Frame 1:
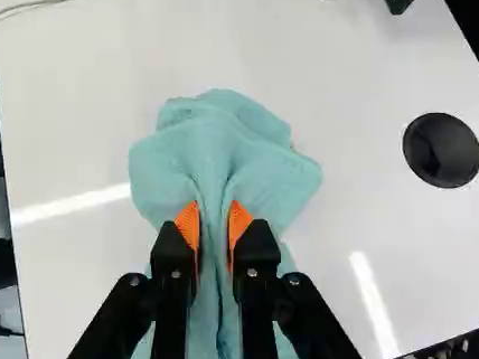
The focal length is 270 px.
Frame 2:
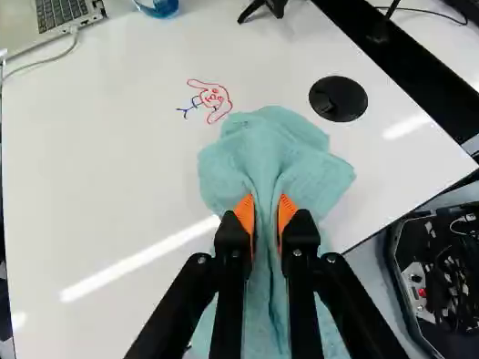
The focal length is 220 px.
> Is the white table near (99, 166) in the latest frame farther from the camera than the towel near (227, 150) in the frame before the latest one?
Yes.
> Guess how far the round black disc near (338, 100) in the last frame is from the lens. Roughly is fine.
330 millimetres.
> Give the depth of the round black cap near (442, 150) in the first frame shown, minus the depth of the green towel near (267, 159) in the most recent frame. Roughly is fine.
123 millimetres.
